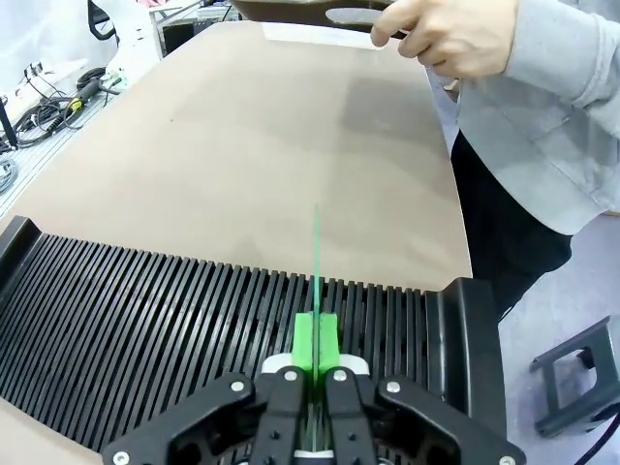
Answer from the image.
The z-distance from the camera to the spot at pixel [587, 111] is 21.5 centimeters.
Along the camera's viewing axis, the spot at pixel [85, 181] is 39.6 centimeters out.
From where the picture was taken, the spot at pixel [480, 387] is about 19.5 centimeters away.
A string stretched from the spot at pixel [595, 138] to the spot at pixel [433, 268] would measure 24.1 centimeters.
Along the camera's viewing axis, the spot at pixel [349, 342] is 24.4 centimeters out.
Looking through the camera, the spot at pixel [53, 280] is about 26.9 centimeters away.
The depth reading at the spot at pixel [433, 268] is 31.1 centimeters.
